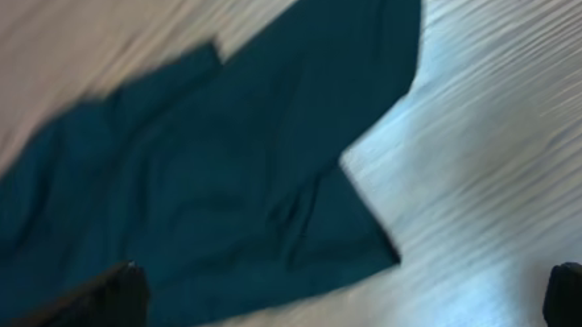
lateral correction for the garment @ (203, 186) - Left
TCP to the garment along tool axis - 29 centimetres
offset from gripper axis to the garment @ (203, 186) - Left: 14 centimetres / down: 15 centimetres
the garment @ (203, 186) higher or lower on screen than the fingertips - Higher
